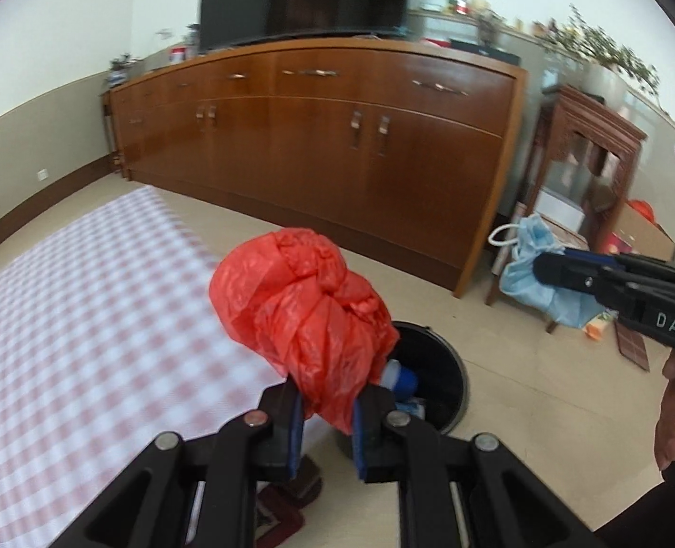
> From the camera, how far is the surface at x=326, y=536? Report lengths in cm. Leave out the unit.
39.1
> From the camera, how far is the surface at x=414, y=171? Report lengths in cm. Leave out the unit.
81.4
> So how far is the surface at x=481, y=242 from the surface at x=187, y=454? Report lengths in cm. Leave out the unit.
90.6
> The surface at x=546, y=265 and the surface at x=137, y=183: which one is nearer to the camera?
surface at x=546, y=265
